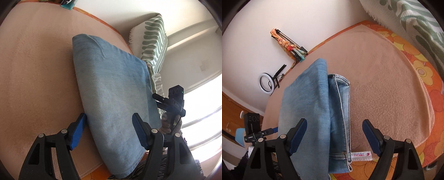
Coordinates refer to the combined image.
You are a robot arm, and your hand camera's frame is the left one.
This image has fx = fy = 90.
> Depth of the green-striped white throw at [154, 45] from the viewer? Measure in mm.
458mm
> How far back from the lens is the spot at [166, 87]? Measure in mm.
1132mm
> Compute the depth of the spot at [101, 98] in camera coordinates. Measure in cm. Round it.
12cm
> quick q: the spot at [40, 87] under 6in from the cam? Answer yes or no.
yes
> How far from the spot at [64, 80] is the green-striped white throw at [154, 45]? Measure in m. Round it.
0.58m
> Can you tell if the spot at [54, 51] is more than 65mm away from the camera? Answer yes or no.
yes
